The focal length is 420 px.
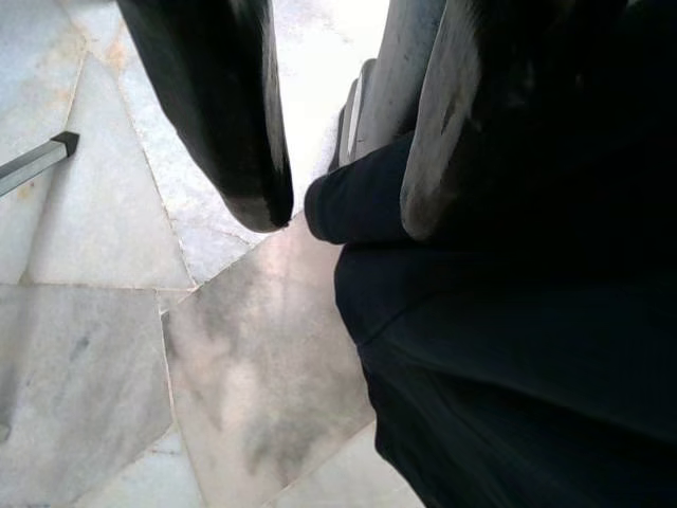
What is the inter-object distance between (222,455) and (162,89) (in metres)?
0.604

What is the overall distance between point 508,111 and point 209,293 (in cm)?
56.1

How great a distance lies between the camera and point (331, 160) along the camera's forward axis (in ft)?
1.956

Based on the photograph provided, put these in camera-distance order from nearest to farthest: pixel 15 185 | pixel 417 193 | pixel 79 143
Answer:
pixel 417 193 → pixel 15 185 → pixel 79 143

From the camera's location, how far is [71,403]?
572mm

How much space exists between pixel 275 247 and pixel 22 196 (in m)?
0.354

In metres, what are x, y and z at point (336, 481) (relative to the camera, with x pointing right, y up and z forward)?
(-0.006, -0.307, 0.583)

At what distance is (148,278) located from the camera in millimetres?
578

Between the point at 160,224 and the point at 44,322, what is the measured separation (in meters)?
0.206

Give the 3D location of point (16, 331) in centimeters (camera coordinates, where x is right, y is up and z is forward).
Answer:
(-44.4, -9.8, 57.0)

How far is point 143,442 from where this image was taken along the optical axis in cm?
57.3

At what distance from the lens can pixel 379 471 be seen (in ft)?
1.924

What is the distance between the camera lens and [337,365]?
58.8 centimetres

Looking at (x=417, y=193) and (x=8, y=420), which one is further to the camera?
(x=8, y=420)

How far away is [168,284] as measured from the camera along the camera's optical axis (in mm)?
579

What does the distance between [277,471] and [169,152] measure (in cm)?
46.6

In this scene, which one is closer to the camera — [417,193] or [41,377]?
[417,193]

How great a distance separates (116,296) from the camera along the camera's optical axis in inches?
22.68

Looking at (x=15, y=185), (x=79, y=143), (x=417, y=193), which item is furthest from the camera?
(x=79, y=143)

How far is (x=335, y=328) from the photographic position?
1.933 ft

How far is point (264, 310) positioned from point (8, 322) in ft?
1.146

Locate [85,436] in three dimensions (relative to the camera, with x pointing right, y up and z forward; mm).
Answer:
(-350, -242, 571)
